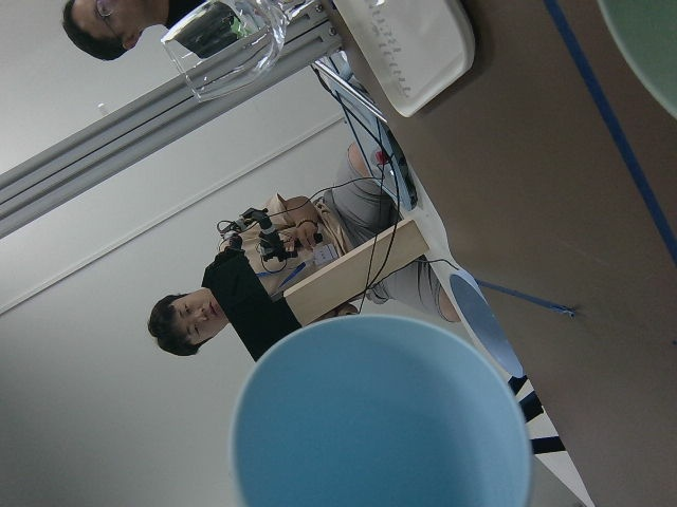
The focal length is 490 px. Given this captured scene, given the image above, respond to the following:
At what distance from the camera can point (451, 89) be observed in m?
0.438

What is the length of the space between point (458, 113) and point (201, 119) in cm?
32.7

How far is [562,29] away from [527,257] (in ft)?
0.831

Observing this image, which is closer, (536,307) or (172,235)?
(536,307)

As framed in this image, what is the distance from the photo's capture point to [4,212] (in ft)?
1.872

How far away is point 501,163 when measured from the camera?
1.398 ft

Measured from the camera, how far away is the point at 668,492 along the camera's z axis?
481 millimetres

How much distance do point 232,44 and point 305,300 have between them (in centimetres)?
89.2

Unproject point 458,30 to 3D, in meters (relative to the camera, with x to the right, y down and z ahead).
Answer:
(0.084, -0.159, 0.346)

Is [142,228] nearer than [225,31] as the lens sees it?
No

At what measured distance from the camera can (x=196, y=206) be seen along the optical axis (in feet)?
8.056

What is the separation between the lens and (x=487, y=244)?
567 millimetres

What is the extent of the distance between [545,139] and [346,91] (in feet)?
2.278

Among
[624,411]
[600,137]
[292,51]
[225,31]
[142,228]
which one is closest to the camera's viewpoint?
[600,137]

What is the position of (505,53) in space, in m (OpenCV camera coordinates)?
(0.113, -0.139, 0.335)

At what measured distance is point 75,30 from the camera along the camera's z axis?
4.643ft

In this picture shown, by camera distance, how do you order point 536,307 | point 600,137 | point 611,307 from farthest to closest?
point 536,307, point 611,307, point 600,137

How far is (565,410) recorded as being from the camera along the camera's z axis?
0.638 m

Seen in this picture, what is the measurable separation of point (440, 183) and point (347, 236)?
1.065m

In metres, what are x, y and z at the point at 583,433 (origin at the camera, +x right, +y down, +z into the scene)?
(0.309, 0.225, 0.622)

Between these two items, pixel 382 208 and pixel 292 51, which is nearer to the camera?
pixel 292 51

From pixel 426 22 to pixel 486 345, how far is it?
61.7cm

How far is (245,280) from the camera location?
48.91 inches
